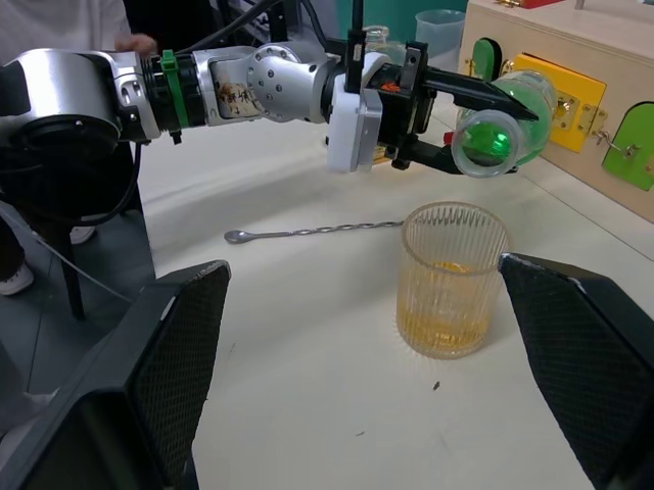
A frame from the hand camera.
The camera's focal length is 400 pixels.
### Which one's further back, the surface at (492, 31) or the surface at (458, 286)?
The surface at (492, 31)

### Which one's further back, the surface at (74, 290) or the surface at (438, 235)?
The surface at (74, 290)

### Which one's further back, the surface at (429, 105) or the surface at (404, 198)?
The surface at (404, 198)

